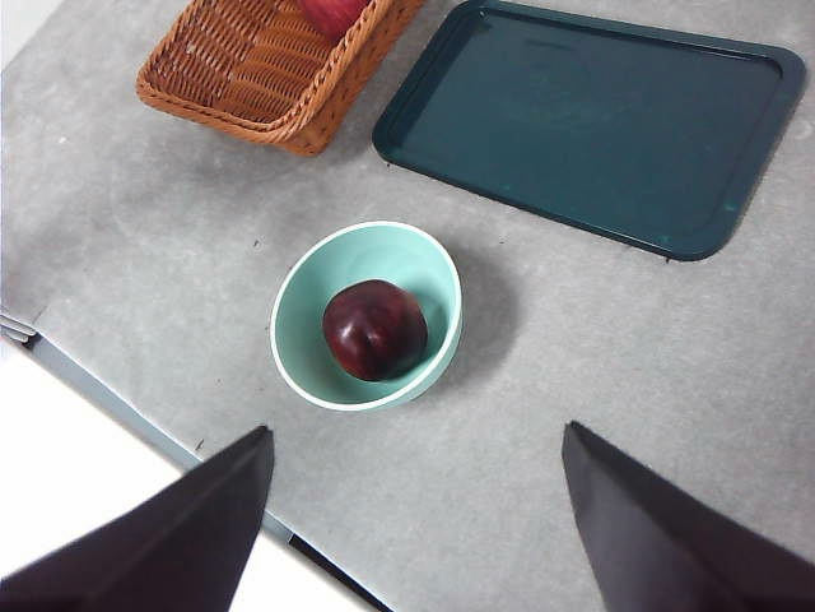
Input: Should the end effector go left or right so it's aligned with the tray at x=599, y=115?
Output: right
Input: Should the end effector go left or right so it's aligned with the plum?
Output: left
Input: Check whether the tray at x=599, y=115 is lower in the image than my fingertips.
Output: no
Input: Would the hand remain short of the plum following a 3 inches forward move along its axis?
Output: yes
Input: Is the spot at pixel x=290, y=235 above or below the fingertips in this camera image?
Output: above
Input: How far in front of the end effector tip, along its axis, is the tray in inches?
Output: around 12 inches
